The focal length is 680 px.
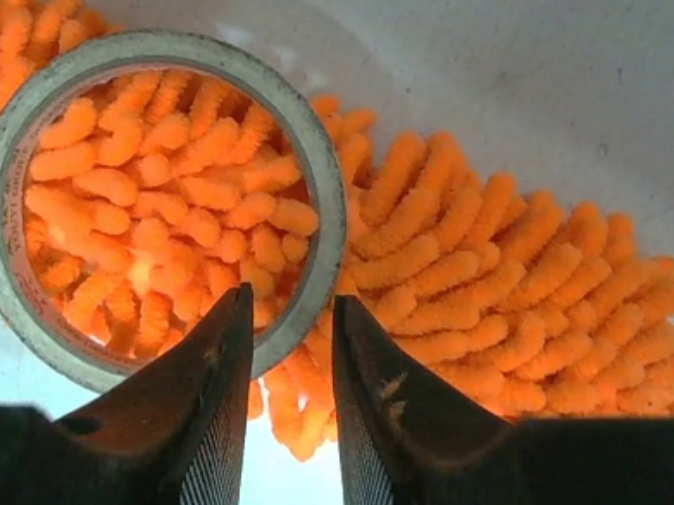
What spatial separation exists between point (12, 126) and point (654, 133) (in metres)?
0.17

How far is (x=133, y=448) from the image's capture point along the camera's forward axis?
0.207ft

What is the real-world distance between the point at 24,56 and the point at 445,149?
0.11 meters

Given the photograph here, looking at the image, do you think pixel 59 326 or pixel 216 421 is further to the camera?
pixel 59 326

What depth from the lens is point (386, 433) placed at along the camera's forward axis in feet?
0.25

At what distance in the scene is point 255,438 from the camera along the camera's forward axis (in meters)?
0.22

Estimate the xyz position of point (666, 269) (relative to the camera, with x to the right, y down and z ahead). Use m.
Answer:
(0.087, 0.004, 0.184)

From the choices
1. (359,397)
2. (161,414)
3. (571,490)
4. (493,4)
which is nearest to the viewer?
(571,490)

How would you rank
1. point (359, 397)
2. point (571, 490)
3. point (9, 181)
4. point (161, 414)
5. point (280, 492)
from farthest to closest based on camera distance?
1. point (280, 492)
2. point (9, 181)
3. point (359, 397)
4. point (161, 414)
5. point (571, 490)

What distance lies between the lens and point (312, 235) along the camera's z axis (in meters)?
0.16

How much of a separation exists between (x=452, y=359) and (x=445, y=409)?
0.289ft

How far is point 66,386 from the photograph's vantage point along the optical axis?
0.22m

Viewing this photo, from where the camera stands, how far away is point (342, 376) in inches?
5.30

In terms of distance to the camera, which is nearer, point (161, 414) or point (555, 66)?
point (161, 414)

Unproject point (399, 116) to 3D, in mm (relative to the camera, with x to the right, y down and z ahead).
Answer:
(18, -39, 195)

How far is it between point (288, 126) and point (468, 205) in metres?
0.05

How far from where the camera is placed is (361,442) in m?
0.10

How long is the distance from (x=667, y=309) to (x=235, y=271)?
10.8cm

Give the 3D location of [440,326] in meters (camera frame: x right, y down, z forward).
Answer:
(0.025, 0.018, 0.169)

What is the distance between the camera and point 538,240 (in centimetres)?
17.3

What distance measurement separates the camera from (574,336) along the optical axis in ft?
0.55

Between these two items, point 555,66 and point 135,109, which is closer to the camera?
point 135,109

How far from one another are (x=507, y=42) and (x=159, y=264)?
0.367 feet
